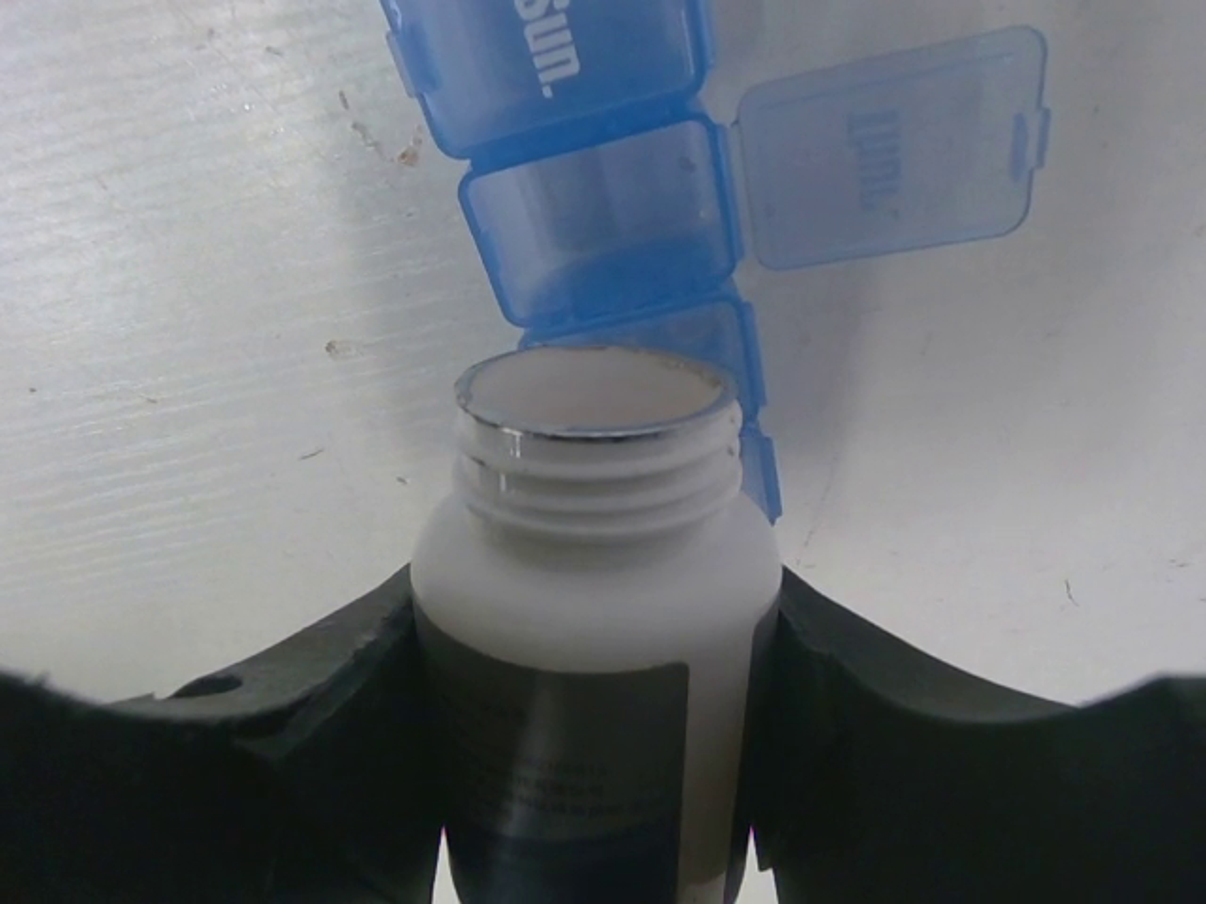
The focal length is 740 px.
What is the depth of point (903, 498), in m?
0.172
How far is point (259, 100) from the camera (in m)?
0.116
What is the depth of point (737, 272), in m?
0.136
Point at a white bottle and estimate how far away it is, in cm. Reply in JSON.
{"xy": [594, 565], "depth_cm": 8.3}
